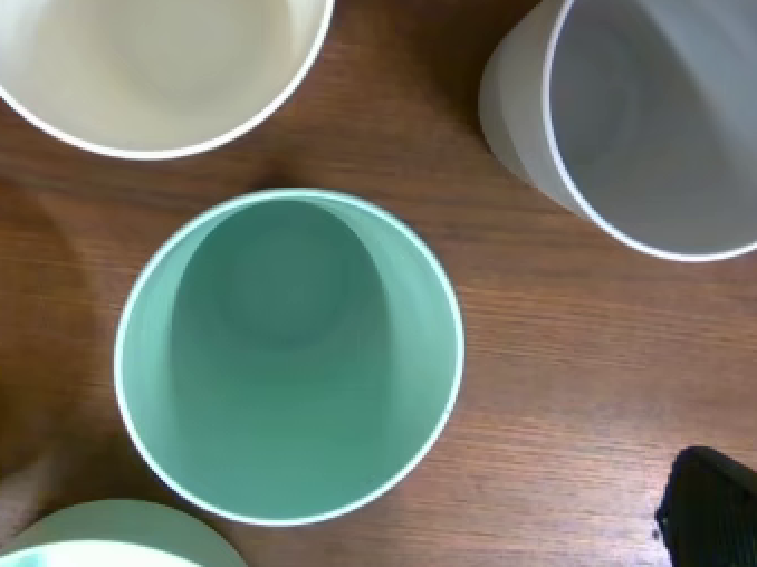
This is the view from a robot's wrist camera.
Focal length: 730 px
Suppose you tipped the photo onto its side so its top edge faced right. Which of the white cup at (677, 79) or the green cup at (291, 335) would sit nearer the right edge?
Answer: The white cup.
If an object sitting exactly at the photo's centre swapped places with the white cup at (677, 79), which way would the white cup at (677, 79) move, left or right?
Answer: Left.
If I poke the white cup at (677, 79) on its left side, will it slide toward the centre of the photo?
Answer: No.
